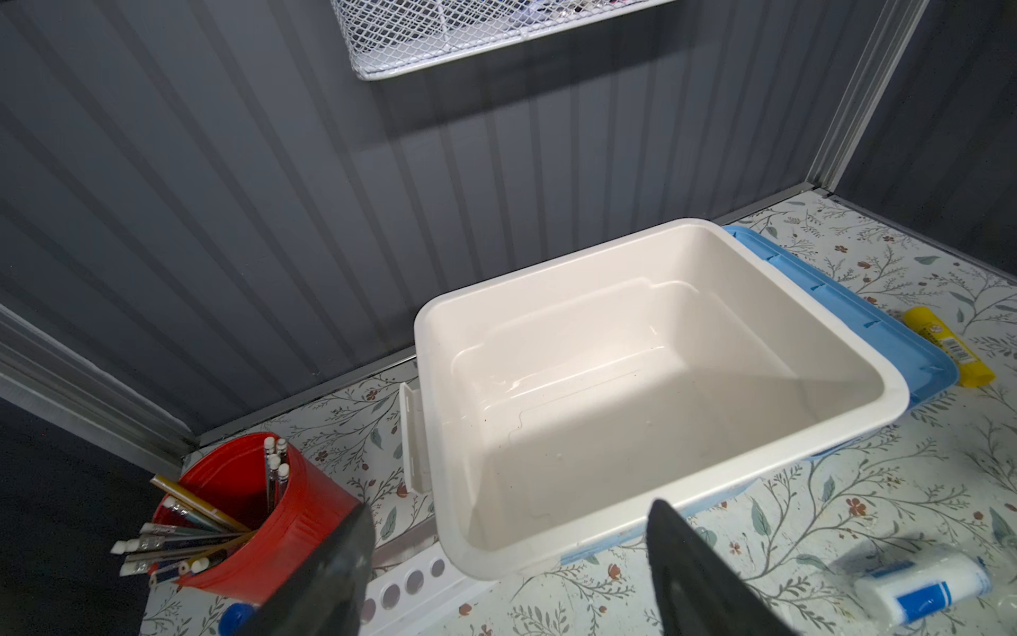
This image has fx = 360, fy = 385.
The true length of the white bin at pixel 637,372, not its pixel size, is 350 mm.
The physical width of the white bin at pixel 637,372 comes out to 238 mm.
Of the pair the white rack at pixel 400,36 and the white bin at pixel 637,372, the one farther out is the white bin.
